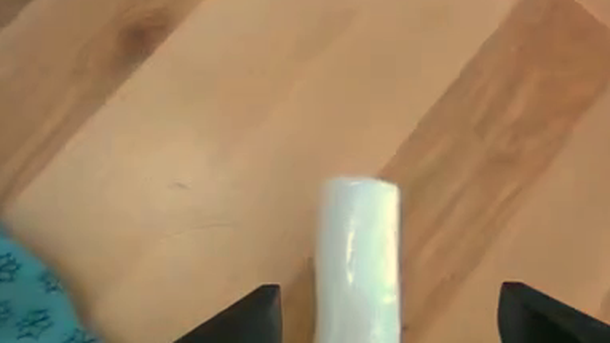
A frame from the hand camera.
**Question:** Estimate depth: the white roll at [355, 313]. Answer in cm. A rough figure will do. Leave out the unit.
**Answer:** 16

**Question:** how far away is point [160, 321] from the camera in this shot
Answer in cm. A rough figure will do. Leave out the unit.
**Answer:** 17

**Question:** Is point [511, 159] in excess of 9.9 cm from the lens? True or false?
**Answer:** true

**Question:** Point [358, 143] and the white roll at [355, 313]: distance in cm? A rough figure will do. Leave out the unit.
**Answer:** 6

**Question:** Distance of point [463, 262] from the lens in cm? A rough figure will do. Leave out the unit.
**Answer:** 18

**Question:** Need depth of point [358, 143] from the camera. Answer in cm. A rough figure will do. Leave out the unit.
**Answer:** 19

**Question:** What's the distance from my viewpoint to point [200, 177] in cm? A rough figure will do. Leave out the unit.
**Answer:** 19

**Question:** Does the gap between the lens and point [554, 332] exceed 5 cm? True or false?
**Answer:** true

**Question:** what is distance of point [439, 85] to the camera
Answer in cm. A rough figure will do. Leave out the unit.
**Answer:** 19

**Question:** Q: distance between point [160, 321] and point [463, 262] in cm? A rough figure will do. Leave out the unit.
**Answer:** 11

